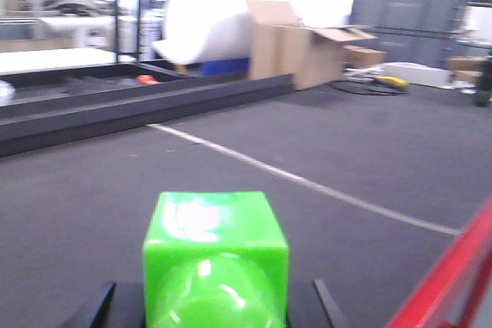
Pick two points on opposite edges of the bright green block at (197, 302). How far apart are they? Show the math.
Actual size: about 3.2 cm
Opposite edges: (145, 304), (285, 301)
Apparent size = sqrt((285 - 145)^2 + (304 - 301)^2) = 140 px
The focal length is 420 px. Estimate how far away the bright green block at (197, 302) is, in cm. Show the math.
Distance = focal length * actual size / apparent size = 420 * 3.2 / 140 = 9.6 cm
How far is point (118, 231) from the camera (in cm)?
72.2
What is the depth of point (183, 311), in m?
0.086
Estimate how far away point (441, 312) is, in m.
0.616
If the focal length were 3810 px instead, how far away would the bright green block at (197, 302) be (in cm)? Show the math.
Distance = focal length * actual size / apparent size = 3810 * 3.2 / 140 = 87.1 cm
